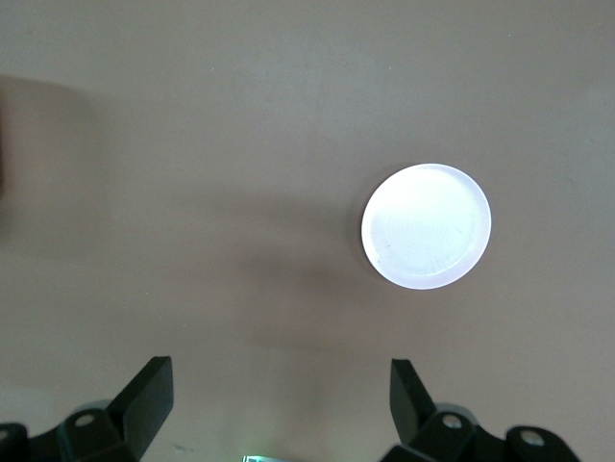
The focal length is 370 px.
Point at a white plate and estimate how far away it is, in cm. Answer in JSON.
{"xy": [426, 226], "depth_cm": 54.5}
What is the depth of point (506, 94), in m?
0.501
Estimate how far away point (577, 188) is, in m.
0.530
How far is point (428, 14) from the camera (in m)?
0.479
